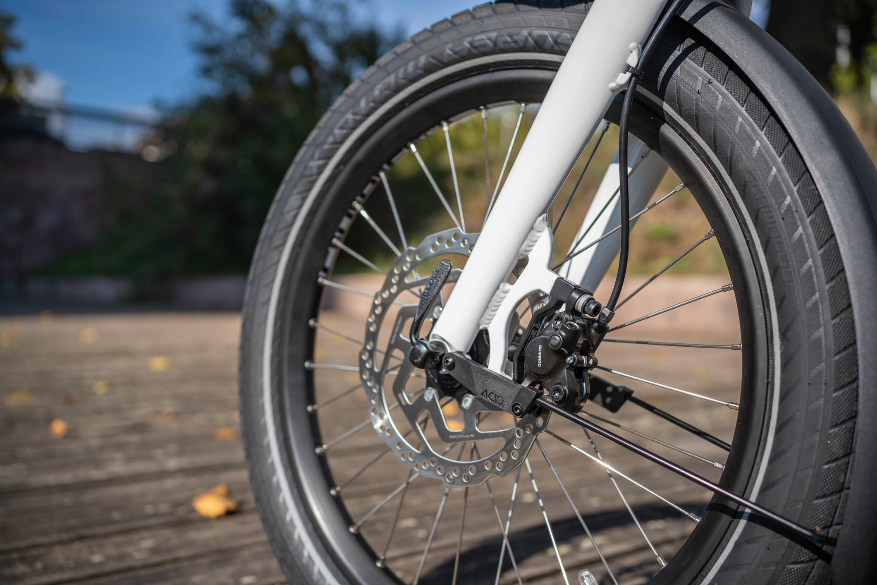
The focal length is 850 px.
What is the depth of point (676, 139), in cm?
46.5
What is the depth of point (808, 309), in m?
0.412
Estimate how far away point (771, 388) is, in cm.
42.8
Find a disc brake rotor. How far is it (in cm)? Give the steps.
Location: (424, 393)
Edges: (391, 265), (463, 484)
Size in the image = √((463 - 391)² + (484 - 265)²) = 231 px
Real size ≈ 16.0 cm
Depth = focal length · real size / size in the image = 850 · 16.0 / 231 = 58.9 cm
